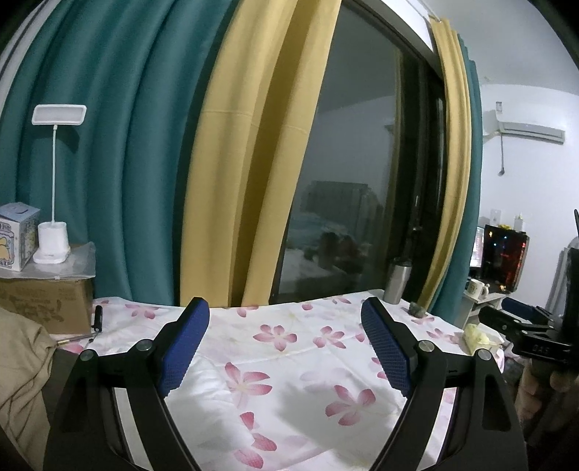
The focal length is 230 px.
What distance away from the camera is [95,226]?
378mm

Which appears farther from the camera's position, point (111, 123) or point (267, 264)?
point (267, 264)

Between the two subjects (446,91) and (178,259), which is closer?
(178,259)

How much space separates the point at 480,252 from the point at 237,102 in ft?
5.785

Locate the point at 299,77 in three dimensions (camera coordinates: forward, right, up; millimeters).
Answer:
(470, 27, 397)

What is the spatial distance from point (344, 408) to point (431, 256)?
100.5 cm

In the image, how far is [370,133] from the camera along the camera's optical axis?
1.062m

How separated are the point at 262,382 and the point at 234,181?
0.409 m

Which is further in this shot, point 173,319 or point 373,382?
point 173,319

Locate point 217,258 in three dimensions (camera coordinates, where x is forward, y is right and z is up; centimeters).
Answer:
(52.5, -17.3, -5.4)

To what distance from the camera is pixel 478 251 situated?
3.966ft

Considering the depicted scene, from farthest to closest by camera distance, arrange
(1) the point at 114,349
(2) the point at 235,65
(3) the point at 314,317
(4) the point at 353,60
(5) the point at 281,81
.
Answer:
(4) the point at 353,60 → (3) the point at 314,317 → (5) the point at 281,81 → (2) the point at 235,65 → (1) the point at 114,349

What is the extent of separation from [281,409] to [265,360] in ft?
0.422

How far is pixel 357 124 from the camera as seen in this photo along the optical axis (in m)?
0.973

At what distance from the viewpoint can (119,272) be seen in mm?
427

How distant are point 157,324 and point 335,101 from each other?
1025 millimetres

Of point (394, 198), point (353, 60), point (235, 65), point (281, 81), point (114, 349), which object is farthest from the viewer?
point (394, 198)

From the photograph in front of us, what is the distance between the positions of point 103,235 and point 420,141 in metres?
1.421

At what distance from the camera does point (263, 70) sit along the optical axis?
17.03 inches

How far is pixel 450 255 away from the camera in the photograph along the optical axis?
3.082ft

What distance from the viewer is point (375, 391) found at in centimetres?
33.1

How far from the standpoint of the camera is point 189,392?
258 mm

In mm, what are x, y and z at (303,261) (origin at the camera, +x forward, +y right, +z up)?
(935, 59, -108)
